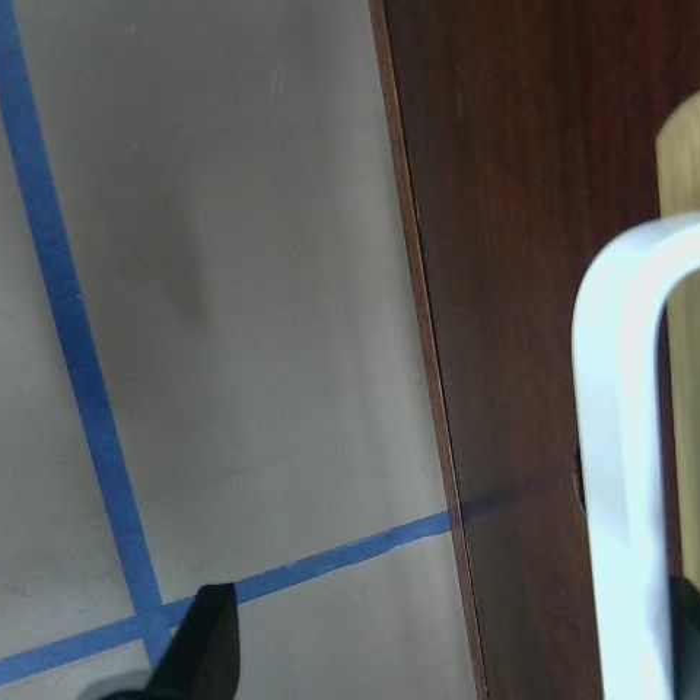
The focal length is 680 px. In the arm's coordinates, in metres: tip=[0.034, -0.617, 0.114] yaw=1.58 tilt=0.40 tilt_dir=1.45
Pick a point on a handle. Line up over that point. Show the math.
Handle: at (630, 280)
Where the gripper would land: (303, 455)
Offset right in the picture ~ 0.014 m
Offset up in the picture ~ 0.075 m
Picture right, in the arm's axes = (cos(yaw), sin(yaw)) = (cos(1.58), sin(1.58)) = (-0.009, 1.000)
Picture up, in the arm's axes = (-sin(yaw), cos(yaw)) = (-1.000, -0.009)
Move = offset right * picture right + offset up * picture up = 0.014 * (-0.009, 1.000) + 0.075 * (-1.000, -0.009) = (-0.075, 0.013) m
Target = tip + move = (0.034, -0.617) + (-0.075, 0.013) = (-0.041, -0.604) m
Length of the move = sqrt((-0.075)**2 + 0.013**2) = 0.076 m
Lined up to begin with (within 0.02 m)? 0.076 >= 0.02, so no
